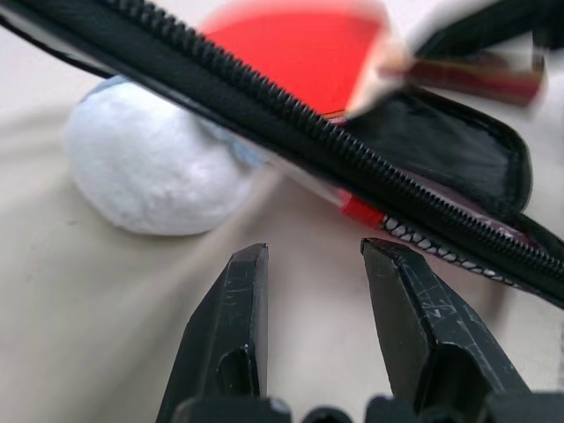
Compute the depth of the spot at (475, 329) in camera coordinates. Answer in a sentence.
The spot at (475, 329) is at a depth of 2.4 in.
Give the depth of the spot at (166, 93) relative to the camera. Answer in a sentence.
The range from the camera to the spot at (166, 93) is 2.4 in.
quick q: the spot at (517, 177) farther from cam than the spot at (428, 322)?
yes
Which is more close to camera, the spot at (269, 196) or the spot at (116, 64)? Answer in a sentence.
Of the spot at (116, 64) and the spot at (269, 196), the one nearer the lens is the spot at (116, 64).
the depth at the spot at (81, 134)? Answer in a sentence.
The spot at (81, 134) is at a depth of 4.7 in.
